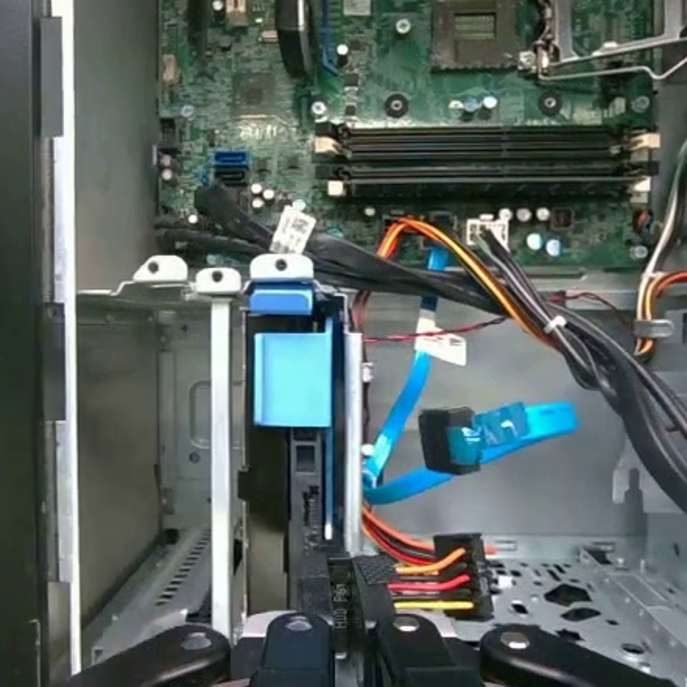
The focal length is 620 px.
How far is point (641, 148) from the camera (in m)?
0.284
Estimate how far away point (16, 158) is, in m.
0.159
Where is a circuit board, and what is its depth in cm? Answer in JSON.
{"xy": [390, 70], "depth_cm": 30.6}
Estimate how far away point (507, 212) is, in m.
0.293
